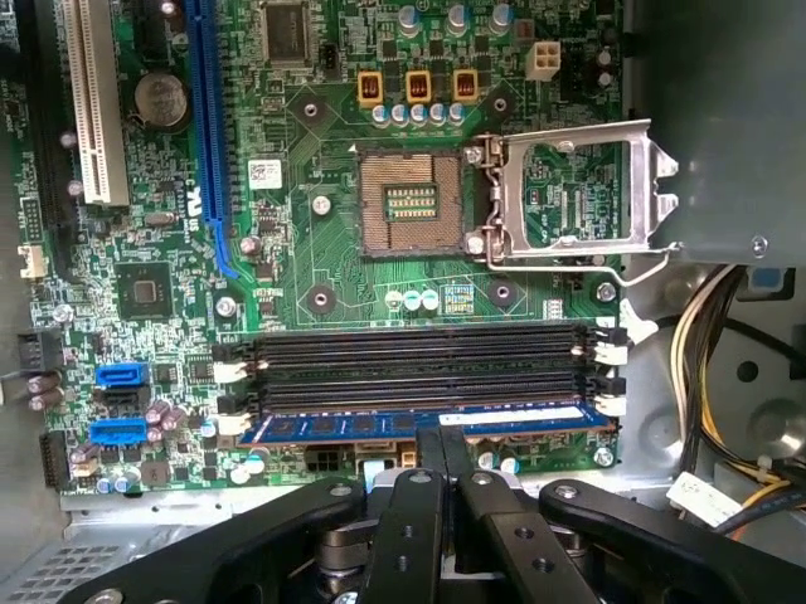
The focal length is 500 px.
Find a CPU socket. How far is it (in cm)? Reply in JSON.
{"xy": [409, 203], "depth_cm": 20.1}
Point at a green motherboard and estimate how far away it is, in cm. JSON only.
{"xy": [316, 227], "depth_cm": 20.2}
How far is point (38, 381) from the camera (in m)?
0.195
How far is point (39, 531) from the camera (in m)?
0.205
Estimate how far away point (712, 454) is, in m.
0.221
